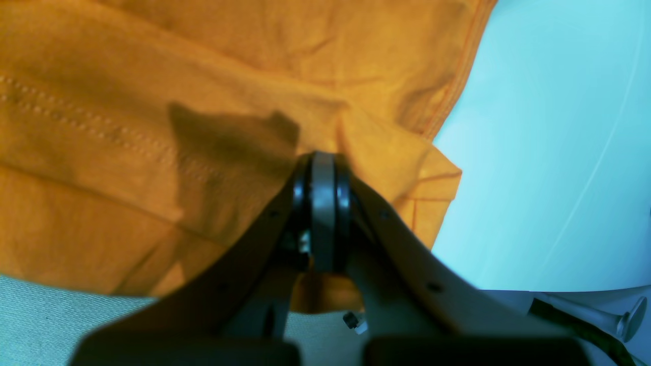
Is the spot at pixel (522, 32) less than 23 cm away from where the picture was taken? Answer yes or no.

Yes.

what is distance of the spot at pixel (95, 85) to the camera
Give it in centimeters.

I'd say 9.7 cm.

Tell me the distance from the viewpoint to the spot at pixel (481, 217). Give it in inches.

8.6 in from the camera.

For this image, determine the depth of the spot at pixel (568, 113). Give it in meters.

The camera is 0.197 m from the spot at pixel (568, 113).

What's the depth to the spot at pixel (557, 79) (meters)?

Maybe 0.177 m.

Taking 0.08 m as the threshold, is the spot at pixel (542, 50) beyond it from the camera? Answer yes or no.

Yes.

